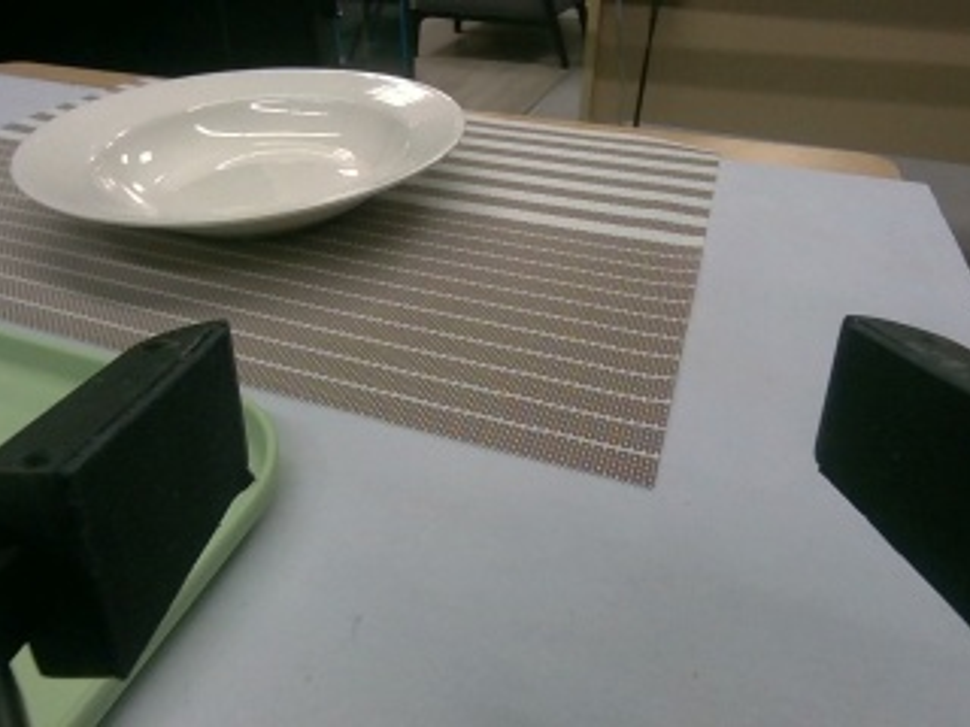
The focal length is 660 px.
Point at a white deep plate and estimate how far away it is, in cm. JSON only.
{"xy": [237, 152], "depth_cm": 37.4}
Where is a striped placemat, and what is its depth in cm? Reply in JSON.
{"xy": [468, 313], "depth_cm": 26.3}
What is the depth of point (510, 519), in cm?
18.4
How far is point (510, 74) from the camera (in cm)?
312.0
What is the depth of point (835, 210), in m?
0.337
